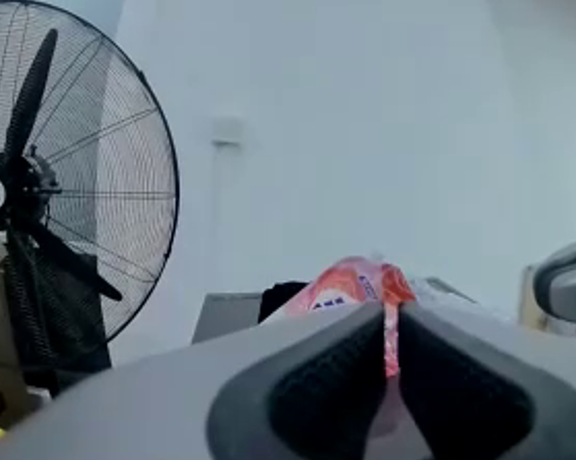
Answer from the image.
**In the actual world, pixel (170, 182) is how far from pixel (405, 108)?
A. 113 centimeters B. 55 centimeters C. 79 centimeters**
C

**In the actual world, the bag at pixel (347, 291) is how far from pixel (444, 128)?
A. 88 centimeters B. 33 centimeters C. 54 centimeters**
A

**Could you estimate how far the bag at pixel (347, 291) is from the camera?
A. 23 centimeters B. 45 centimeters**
B

